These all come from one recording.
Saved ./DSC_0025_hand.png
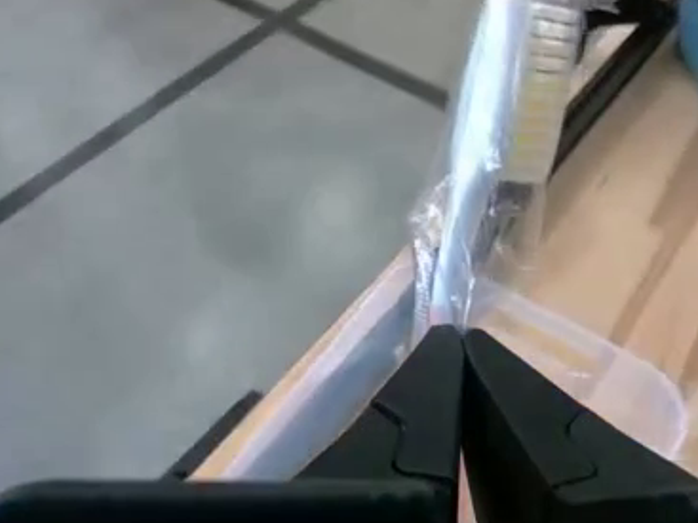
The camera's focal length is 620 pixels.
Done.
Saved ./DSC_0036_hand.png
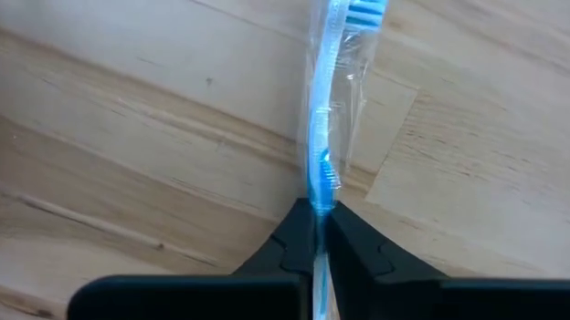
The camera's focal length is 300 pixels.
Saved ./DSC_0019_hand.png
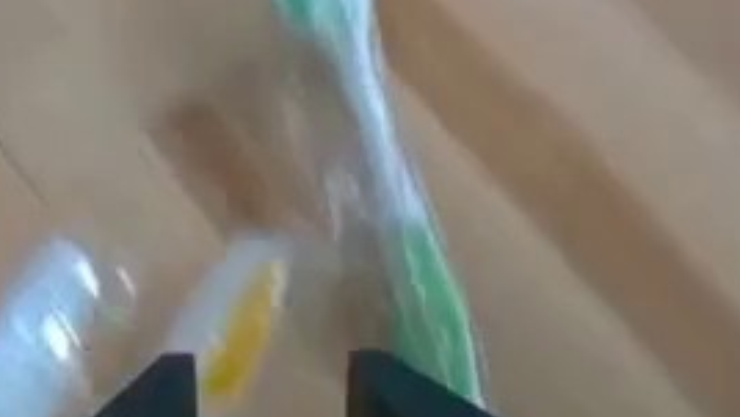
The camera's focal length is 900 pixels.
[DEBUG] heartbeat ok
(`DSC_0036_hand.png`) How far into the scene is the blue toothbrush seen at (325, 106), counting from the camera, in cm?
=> Roughly 9 cm from the viewpoint.
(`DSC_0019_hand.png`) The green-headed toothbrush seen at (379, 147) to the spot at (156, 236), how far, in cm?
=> Looks like 4 cm.
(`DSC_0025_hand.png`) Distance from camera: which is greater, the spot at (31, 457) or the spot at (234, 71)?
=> It would be the spot at (234, 71).
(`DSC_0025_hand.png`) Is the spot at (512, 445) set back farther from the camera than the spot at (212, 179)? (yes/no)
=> no
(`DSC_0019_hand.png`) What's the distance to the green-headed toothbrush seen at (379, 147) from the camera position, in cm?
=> I'd say 16 cm.
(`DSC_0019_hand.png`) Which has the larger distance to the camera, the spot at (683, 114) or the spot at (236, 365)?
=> That would be the spot at (683, 114).
